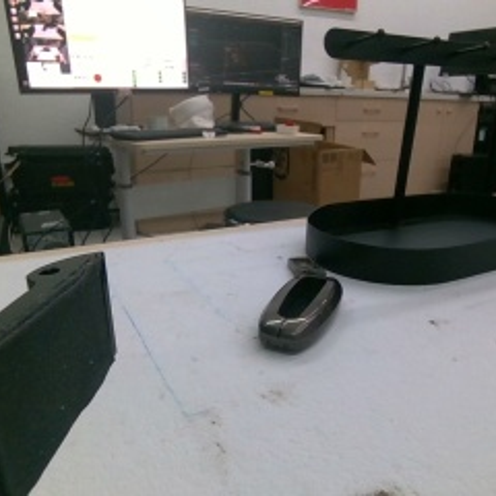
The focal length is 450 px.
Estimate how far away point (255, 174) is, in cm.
261.4
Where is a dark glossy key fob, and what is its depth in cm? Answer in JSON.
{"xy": [304, 304], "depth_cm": 27.8}
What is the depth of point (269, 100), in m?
2.516
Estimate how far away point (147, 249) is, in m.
0.417
